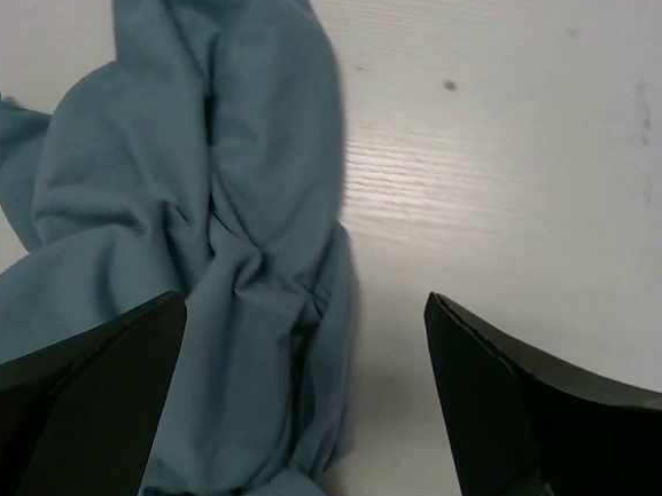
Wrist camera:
point (351, 245) depth beyond point (523, 364): 187 mm.
point (457, 183) distance to camera: 267 mm.
camera-to-point (621, 332) distance: 256 mm.
range to point (75, 262): 224 mm.
